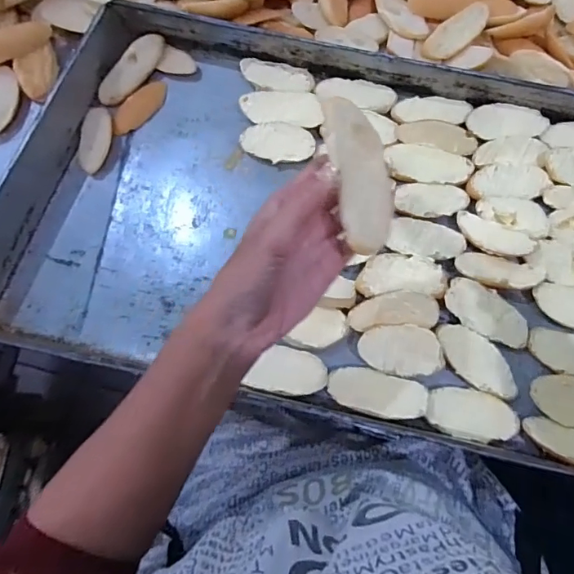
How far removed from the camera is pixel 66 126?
0.54 m

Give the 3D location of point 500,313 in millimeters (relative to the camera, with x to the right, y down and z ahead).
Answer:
(208, 26, 446)

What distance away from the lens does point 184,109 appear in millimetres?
556

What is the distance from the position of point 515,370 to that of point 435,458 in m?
0.12

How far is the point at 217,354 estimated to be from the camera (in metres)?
0.33

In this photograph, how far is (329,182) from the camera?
0.941ft

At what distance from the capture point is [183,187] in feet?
1.76

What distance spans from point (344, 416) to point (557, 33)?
1.697 feet

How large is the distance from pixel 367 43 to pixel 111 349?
40.9 centimetres

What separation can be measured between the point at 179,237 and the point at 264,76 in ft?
0.68

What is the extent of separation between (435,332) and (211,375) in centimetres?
22.1

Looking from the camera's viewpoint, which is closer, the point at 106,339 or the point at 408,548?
the point at 408,548

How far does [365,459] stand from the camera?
46.2cm

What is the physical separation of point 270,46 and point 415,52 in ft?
0.55

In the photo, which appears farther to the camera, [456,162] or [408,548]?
[456,162]

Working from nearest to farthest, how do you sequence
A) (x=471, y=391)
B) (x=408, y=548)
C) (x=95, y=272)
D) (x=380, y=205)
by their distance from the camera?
(x=408, y=548) → (x=380, y=205) → (x=471, y=391) → (x=95, y=272)

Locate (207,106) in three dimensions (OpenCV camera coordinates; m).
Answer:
(-0.089, -0.211, 0.550)

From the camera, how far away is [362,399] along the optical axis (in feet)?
1.46

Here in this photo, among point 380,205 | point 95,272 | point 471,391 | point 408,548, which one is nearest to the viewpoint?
point 408,548

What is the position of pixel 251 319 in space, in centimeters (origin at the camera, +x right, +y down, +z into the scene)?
(-1.8, 1.7, 31.4)

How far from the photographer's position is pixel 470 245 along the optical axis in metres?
0.47

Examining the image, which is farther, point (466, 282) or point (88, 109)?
point (88, 109)

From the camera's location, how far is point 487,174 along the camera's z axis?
47.1 centimetres
